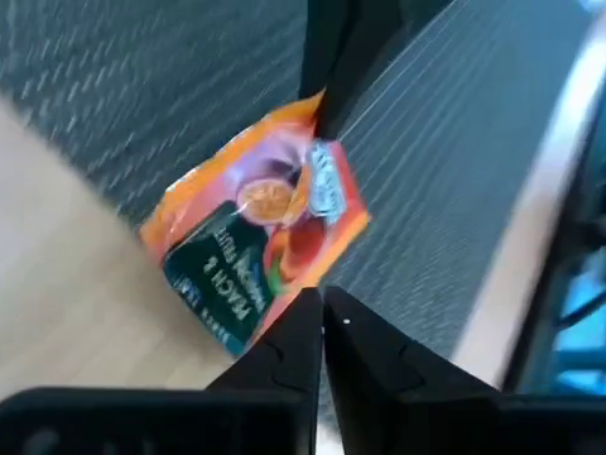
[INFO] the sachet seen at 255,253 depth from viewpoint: 111 mm
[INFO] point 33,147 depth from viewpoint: 111 mm
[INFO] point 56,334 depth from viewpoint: 105 mm
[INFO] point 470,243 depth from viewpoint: 223 mm
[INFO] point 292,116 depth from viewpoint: 117 mm
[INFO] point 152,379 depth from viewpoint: 118 mm
